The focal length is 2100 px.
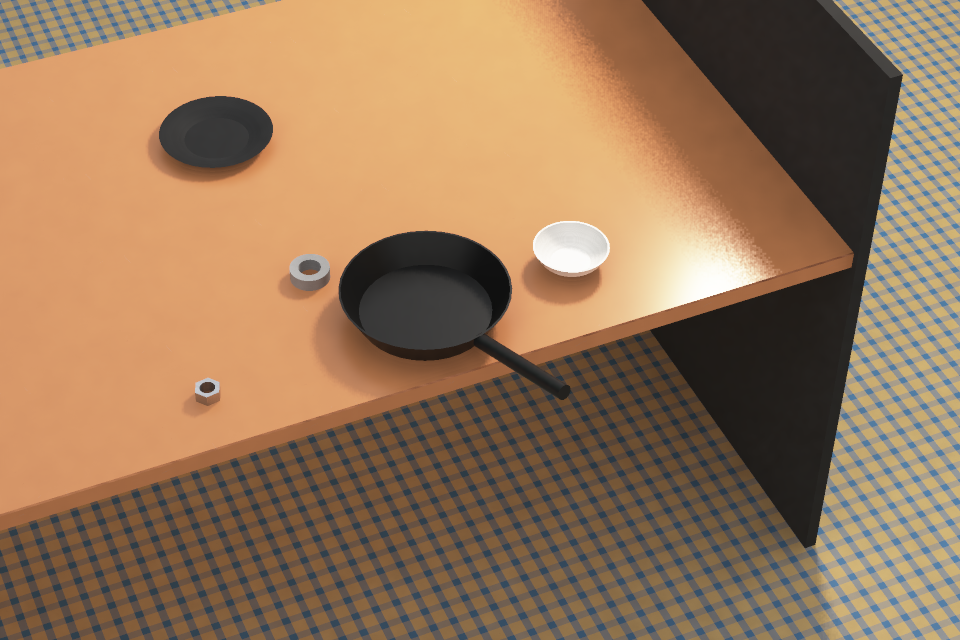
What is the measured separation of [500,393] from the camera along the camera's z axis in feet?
12.197

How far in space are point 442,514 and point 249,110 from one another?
30.21 inches

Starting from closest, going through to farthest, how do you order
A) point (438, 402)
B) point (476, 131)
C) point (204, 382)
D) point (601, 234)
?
point (204, 382) → point (601, 234) → point (476, 131) → point (438, 402)

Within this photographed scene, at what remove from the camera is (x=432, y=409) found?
368.8cm

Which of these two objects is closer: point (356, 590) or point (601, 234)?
point (601, 234)

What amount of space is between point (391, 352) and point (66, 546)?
0.888 metres

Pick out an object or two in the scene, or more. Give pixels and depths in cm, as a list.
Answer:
- plate (216, 131): 320.2 cm

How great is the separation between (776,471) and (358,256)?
3.032 feet

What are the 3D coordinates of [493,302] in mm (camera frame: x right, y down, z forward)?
(19, -24, 2929)

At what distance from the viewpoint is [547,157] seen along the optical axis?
3171 millimetres

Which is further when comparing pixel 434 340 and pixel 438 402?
pixel 438 402

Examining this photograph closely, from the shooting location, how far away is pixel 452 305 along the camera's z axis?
2931 mm

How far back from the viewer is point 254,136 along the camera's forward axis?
3.188 m

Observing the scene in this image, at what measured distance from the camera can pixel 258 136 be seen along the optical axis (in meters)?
3.184

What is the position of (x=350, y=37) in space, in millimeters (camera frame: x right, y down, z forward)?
(-209, -456, 3384)

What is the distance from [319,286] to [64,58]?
27.03 inches

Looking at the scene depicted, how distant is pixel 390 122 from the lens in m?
3.228

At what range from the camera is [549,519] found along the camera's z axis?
3.509 meters
